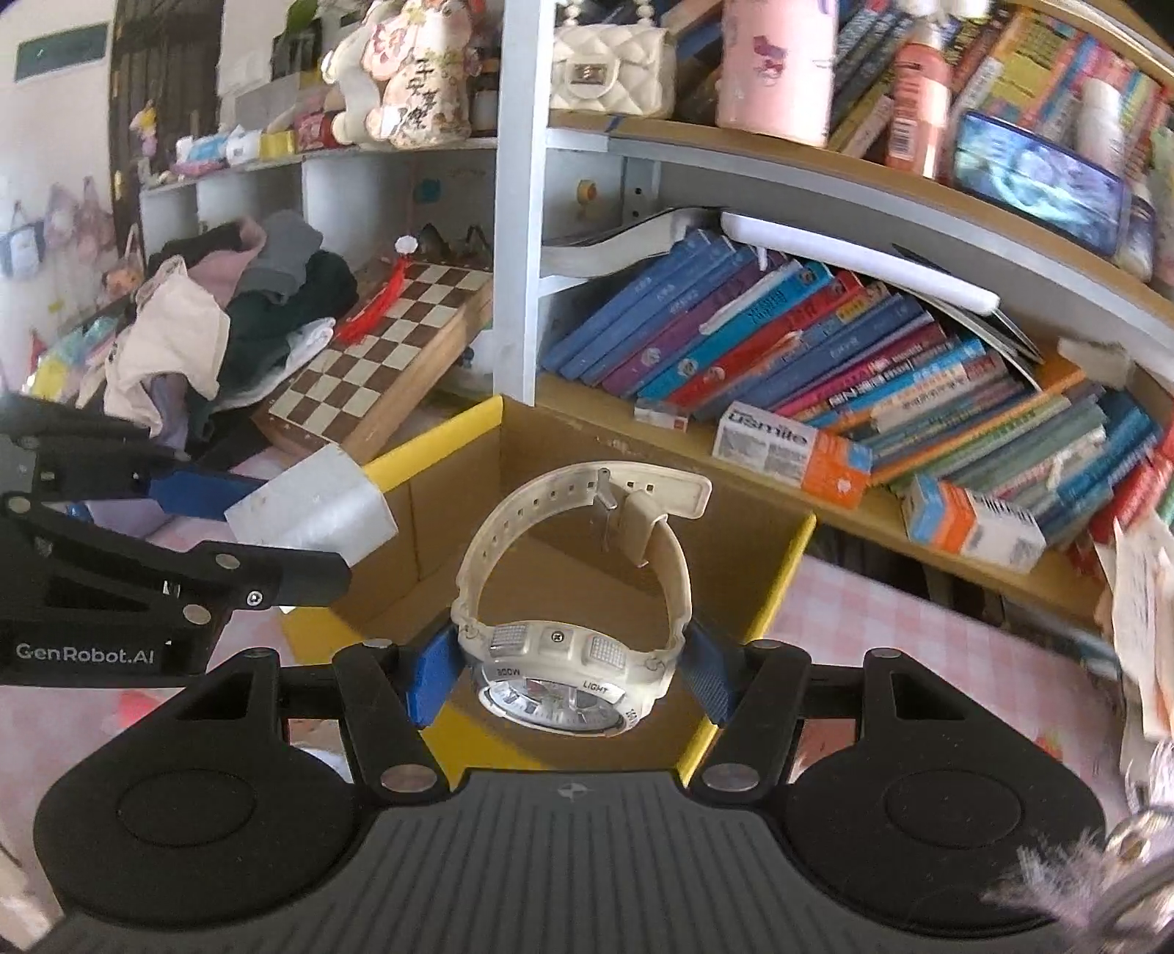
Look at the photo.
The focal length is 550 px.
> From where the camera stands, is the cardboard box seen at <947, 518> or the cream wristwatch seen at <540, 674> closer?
cream wristwatch
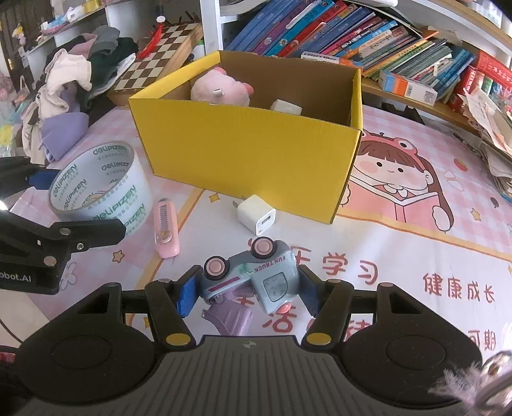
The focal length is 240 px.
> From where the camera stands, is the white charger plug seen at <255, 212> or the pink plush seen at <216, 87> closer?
white charger plug
